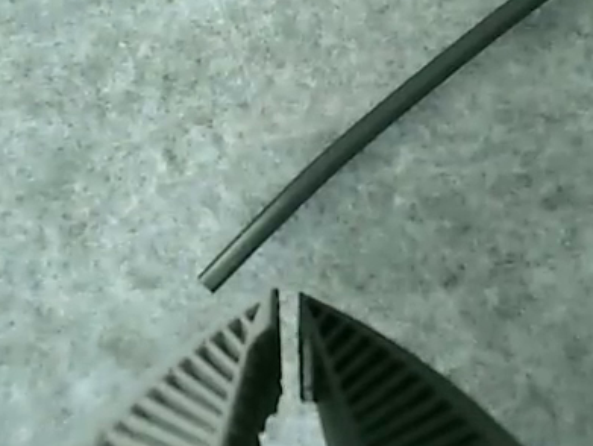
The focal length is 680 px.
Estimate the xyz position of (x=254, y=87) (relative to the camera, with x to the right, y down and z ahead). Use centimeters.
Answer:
(-0.9, -3.0, 15.3)

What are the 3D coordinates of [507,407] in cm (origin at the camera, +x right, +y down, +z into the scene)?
(4.5, 4.0, 14.6)

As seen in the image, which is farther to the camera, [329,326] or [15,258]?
[15,258]

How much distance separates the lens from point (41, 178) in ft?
0.52

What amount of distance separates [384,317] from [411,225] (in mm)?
21

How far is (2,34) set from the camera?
0.16m

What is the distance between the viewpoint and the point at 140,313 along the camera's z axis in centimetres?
15.5

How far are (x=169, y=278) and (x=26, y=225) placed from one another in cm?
3.4

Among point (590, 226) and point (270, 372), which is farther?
point (590, 226)

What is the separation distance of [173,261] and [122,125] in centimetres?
3.3

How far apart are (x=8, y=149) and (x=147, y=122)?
0.103ft

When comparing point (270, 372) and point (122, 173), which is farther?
point (122, 173)

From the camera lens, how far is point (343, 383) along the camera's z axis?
10.3 centimetres

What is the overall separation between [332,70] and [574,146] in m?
0.06

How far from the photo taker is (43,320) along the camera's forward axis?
0.16m

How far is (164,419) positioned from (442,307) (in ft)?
0.24

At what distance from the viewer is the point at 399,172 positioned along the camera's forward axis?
149 mm

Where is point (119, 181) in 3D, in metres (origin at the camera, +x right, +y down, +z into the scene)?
(-0.039, -0.009, 0.156)

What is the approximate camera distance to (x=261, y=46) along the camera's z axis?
0.15 m

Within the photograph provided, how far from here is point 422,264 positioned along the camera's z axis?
5.83 inches

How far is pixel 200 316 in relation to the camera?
6.05 inches
